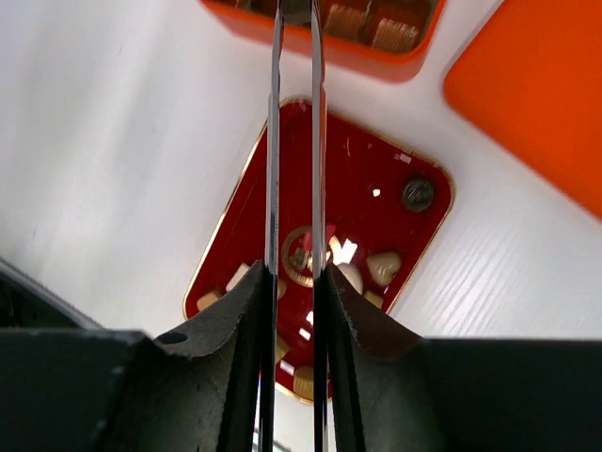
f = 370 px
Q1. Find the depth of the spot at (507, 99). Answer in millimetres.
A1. 282 millimetres

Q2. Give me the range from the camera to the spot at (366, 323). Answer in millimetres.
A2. 86 millimetres

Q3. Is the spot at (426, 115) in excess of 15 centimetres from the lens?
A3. Yes

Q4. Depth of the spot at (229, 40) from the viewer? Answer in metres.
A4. 0.329 metres

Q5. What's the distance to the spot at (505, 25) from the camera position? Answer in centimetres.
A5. 27.7 centimetres

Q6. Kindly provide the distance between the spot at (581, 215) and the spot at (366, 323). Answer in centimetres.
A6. 28.2 centimetres

